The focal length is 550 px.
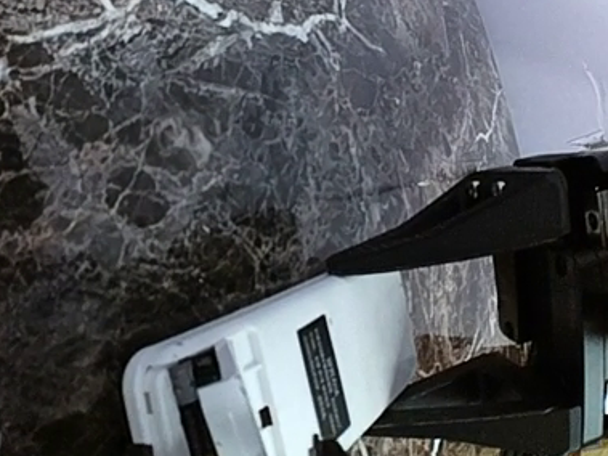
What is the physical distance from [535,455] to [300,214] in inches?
4.74

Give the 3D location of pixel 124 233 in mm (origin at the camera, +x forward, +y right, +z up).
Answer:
(125, -42, -2)

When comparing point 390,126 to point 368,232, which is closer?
point 368,232

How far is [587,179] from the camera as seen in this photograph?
16.9 centimetres

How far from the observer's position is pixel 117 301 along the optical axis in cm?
12.2

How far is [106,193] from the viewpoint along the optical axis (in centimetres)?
12.2

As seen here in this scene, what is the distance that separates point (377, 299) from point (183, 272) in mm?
79

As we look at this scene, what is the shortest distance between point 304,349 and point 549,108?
59.5cm

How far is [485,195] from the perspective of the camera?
0.194 meters

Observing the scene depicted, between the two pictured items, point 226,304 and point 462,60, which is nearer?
point 226,304

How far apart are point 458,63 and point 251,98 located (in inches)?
11.78

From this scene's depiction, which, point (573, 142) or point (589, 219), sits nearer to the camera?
point (589, 219)

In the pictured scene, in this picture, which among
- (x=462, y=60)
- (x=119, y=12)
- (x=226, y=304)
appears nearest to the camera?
(x=119, y=12)

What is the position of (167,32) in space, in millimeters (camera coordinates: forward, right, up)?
(146, -38, 55)

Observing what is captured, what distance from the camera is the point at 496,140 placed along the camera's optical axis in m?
0.497

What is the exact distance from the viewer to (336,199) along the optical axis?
8.45 inches

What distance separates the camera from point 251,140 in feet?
0.566

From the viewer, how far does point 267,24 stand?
19.0 centimetres

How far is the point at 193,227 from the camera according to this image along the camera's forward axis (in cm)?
14.6

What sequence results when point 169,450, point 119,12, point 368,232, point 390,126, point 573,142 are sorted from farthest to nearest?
1. point 573,142
2. point 390,126
3. point 368,232
4. point 119,12
5. point 169,450

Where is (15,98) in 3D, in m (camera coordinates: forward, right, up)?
(0.103, -0.061, 0.027)

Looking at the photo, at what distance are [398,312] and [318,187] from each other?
56 millimetres
